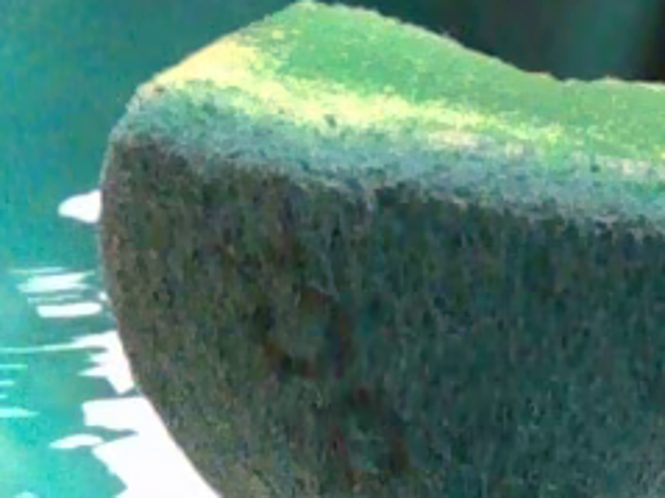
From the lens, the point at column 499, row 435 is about 6.9 cm away.
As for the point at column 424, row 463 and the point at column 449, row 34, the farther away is the point at column 449, row 34.
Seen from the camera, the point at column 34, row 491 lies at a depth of 23.5 cm.
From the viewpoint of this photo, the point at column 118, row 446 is 23.2 cm away.
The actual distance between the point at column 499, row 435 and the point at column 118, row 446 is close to 17.9 cm.
